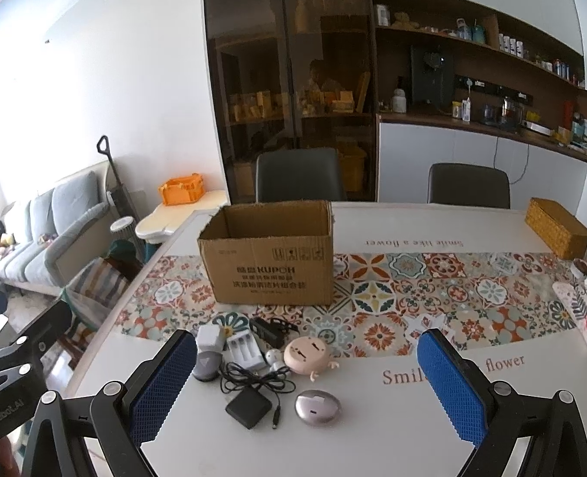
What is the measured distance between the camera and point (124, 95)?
1.582 m

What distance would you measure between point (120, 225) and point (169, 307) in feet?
4.504

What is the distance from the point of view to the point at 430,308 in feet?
1.482

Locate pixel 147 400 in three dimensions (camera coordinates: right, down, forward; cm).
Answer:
(-4.8, 5.1, 6.5)

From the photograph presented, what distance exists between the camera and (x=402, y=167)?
47.84 inches

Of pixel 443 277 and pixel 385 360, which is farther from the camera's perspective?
pixel 443 277

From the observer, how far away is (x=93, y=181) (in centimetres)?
180.0

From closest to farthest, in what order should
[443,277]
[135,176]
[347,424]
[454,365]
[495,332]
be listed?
1. [454,365]
2. [347,424]
3. [495,332]
4. [443,277]
5. [135,176]

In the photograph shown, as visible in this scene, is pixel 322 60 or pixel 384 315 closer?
pixel 384 315

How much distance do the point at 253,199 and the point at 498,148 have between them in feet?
4.798

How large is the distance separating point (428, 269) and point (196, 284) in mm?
539

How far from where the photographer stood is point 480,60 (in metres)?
1.107

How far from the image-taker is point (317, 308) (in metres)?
0.494

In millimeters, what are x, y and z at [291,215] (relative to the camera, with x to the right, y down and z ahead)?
(-4, -48, 555)

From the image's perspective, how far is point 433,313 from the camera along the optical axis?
44.0 centimetres

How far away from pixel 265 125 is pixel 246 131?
11.3cm

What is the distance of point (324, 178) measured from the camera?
1.162 metres

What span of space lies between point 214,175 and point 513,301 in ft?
6.178

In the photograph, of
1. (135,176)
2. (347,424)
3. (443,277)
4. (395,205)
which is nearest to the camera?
(347,424)

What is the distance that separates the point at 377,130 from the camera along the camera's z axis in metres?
1.175

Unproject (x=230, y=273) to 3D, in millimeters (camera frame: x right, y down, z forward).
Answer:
(-115, 63, 470)

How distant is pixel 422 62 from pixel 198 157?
64.04 inches

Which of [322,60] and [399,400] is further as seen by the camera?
[322,60]
